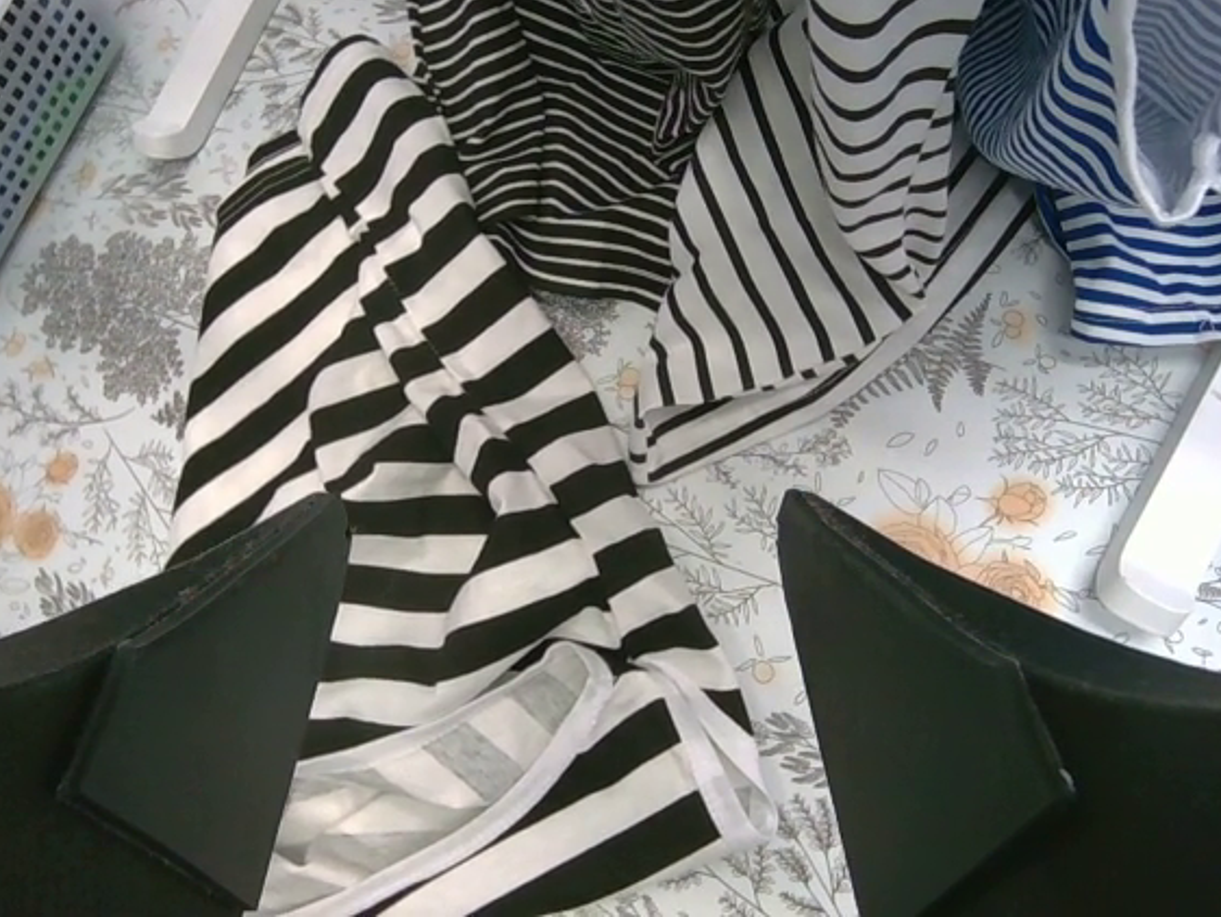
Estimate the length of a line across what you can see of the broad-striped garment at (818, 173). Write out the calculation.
Actual span ≈ 15.7 cm
Opposite edges: (698, 149), (1028, 216)
Span in the image = √((1028 − 698)² + (216 − 149)²) = 337 px
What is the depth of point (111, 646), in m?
0.080
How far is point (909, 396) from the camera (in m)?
0.388
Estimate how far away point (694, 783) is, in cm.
34.2
